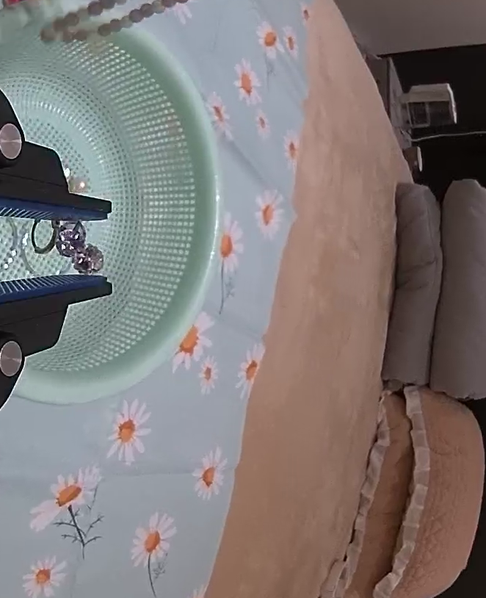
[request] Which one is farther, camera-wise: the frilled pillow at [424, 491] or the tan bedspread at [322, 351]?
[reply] The frilled pillow is the more distant one.
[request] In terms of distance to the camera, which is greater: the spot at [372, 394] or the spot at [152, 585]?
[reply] It's the spot at [372, 394].
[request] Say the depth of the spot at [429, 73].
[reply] That's 184.8 centimeters.
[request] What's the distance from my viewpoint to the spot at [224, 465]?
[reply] Somewhere near 47.7 centimeters.
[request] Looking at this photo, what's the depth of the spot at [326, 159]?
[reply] The depth is 71.7 centimeters.
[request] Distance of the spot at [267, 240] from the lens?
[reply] About 52.3 centimeters from the camera.
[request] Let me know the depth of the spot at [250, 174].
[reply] It's about 47.4 centimeters away.
